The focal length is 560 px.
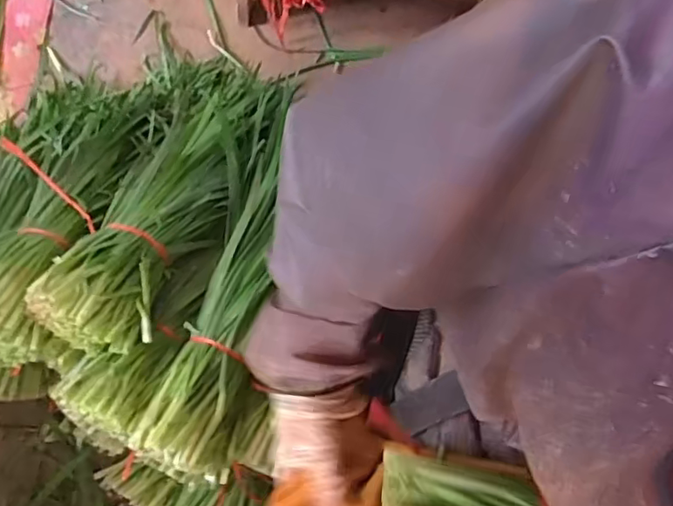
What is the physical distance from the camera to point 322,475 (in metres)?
0.450

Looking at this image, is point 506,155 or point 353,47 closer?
point 506,155

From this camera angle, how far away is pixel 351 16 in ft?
3.551

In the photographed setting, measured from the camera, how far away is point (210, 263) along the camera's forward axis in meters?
0.689

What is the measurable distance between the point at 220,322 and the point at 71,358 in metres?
0.188

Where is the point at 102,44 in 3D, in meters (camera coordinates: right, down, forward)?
(-0.445, -0.397, 1.069)

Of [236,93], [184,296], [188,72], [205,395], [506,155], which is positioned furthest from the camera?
[188,72]

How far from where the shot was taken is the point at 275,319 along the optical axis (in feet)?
1.409

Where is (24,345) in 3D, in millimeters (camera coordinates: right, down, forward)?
(-339, 101, 612)

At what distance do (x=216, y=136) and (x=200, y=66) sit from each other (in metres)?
0.358

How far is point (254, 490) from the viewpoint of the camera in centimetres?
69.6

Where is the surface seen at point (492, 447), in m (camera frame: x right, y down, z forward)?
(0.131, 0.164, 0.474)

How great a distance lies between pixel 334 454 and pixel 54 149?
617 millimetres

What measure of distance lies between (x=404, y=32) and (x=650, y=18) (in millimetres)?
1005

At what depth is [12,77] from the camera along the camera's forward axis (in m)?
1.061

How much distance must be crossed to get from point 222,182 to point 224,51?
46.6 cm

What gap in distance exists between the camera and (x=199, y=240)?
26.71 inches

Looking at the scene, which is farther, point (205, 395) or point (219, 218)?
point (219, 218)

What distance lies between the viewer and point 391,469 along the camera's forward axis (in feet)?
1.396

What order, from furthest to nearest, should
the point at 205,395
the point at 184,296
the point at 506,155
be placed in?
the point at 184,296 → the point at 205,395 → the point at 506,155

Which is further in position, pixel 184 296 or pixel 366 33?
pixel 366 33

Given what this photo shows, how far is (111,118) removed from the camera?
32.10 inches

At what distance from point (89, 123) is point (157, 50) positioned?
0.985 ft
